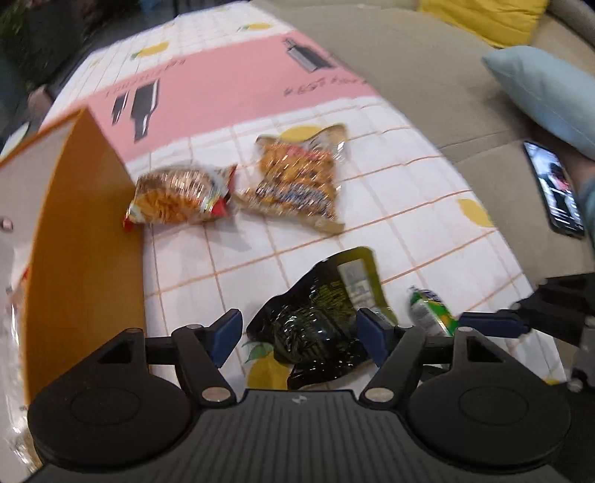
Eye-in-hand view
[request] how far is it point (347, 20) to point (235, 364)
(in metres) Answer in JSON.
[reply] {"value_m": 0.719}
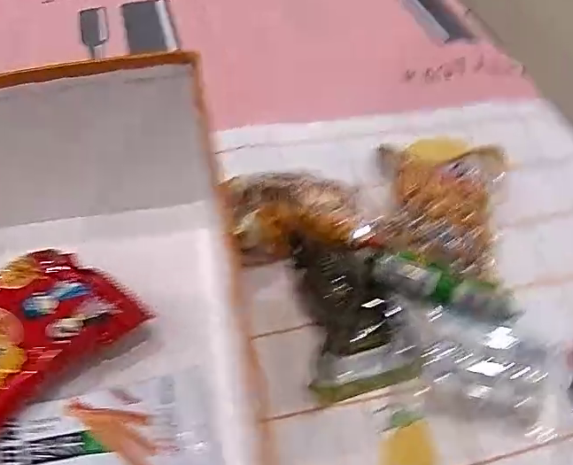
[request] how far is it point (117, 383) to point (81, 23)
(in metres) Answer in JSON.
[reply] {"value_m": 0.362}
